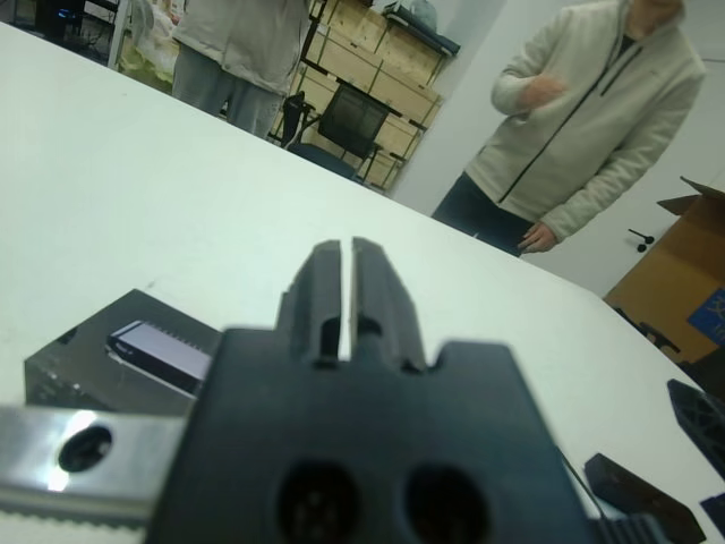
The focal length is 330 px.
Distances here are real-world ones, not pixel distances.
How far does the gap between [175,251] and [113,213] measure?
50 mm

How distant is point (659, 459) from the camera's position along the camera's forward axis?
28.7cm

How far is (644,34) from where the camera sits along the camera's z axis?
2.255 ft

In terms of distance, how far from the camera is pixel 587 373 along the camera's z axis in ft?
1.204

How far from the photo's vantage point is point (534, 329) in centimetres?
40.7

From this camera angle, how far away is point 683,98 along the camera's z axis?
709 millimetres

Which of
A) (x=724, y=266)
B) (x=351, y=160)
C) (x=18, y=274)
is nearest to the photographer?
(x=18, y=274)

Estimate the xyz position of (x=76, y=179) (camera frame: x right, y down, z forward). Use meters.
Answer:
(-0.190, -0.068, 0.237)

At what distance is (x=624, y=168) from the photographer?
0.796 meters

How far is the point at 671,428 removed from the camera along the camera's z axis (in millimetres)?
349

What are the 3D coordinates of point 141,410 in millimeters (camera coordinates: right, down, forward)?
(-64, 43, 106)

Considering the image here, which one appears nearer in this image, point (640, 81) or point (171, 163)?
point (171, 163)

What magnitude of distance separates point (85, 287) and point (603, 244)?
2190mm

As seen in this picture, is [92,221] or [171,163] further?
[171,163]

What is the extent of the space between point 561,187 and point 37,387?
3.405 ft

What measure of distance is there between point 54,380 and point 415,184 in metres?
2.163

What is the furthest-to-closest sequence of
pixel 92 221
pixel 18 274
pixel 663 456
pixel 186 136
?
1. pixel 186 136
2. pixel 663 456
3. pixel 92 221
4. pixel 18 274

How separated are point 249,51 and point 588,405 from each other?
1194 millimetres

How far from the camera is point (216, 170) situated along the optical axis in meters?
0.365

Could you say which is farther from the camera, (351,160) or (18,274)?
(351,160)

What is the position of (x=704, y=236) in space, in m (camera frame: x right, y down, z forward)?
(1.473, -0.155, 1.320)

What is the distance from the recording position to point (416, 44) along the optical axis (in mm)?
1969

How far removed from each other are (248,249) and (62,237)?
0.375 feet
